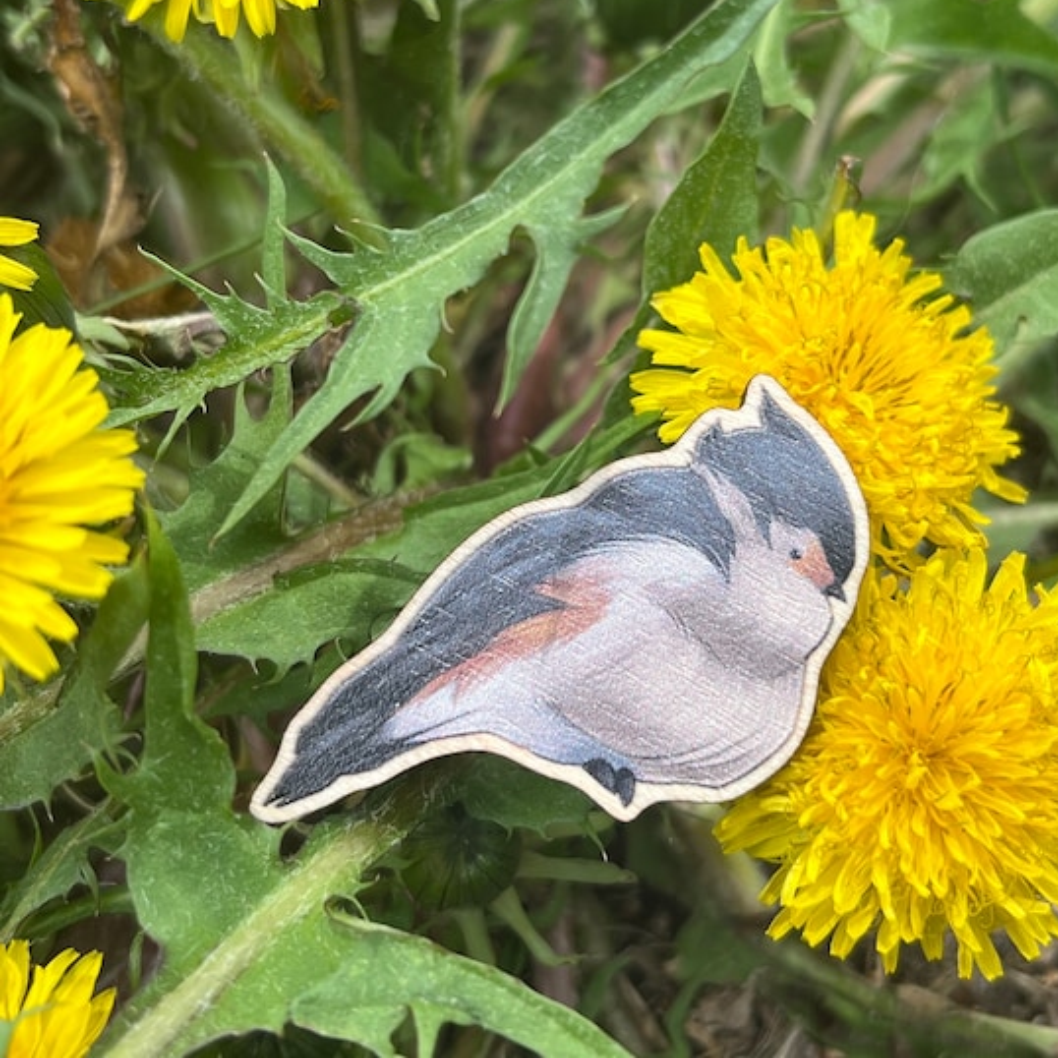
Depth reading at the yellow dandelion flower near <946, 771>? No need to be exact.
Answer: 159mm
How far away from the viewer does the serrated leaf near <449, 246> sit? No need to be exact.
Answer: 191mm
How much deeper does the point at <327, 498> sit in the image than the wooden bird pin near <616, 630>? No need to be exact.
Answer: 35mm
